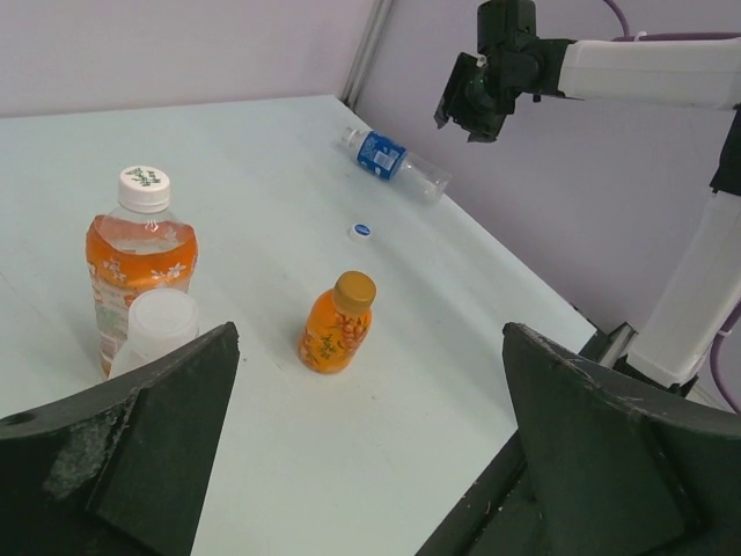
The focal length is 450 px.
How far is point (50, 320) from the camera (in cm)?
42.3
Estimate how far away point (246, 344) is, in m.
0.486
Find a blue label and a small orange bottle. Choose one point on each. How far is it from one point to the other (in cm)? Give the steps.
Blue label: at (382, 156), depth ≈ 77.3 cm
Small orange bottle: at (338, 323), depth ≈ 44.4 cm
Difference in the image plane ≈ 25.9 cm
Depth difference = 77.3 - 44.4 = 32.9 cm
Straight-line distance = √(difference in the image plane² + depth difference²) = √(25.9² + 32.9²) = 41.9 cm
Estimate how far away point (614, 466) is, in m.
0.081
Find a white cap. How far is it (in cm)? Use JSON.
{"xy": [142, 184], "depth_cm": 27.9}
